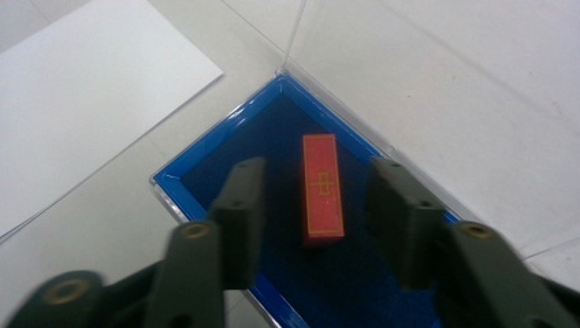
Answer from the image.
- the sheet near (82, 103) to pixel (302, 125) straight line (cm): 12.6
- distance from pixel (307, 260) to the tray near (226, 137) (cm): 6.7
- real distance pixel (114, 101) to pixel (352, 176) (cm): 13.7
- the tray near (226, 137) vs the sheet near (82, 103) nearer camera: tray
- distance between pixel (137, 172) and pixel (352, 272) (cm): 11.5
